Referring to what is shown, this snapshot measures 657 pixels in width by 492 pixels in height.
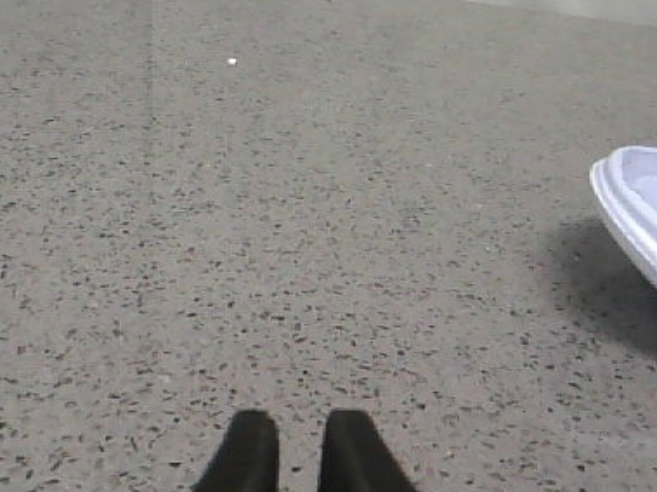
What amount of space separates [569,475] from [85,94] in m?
0.26

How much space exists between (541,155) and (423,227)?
0.332 feet

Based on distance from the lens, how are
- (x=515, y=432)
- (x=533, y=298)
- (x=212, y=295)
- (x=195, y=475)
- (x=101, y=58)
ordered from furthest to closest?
1. (x=101, y=58)
2. (x=533, y=298)
3. (x=212, y=295)
4. (x=515, y=432)
5. (x=195, y=475)

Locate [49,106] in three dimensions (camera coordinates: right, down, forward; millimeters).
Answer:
(-118, -59, 359)

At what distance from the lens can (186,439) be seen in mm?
205

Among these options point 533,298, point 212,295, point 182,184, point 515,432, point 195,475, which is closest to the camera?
point 195,475

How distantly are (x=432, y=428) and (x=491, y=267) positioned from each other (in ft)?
0.29

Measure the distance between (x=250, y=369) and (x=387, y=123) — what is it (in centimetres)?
19.2

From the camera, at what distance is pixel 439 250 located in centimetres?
29.9

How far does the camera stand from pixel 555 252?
310mm

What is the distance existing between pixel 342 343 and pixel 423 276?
0.05m

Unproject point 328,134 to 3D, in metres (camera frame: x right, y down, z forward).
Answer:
(0.000, -0.049, 0.373)

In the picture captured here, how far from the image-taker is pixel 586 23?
0.60 m

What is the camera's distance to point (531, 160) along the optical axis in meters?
0.38

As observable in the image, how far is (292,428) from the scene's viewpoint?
21.3cm

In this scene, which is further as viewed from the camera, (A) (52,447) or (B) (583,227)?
(B) (583,227)

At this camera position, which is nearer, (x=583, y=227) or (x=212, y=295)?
(x=212, y=295)

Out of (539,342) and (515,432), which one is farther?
(539,342)

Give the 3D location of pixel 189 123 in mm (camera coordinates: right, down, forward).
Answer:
(-59, -52, 363)

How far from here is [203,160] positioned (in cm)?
33.5

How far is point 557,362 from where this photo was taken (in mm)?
253

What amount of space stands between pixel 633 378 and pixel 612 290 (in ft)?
0.16

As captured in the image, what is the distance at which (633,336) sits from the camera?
27.0 cm
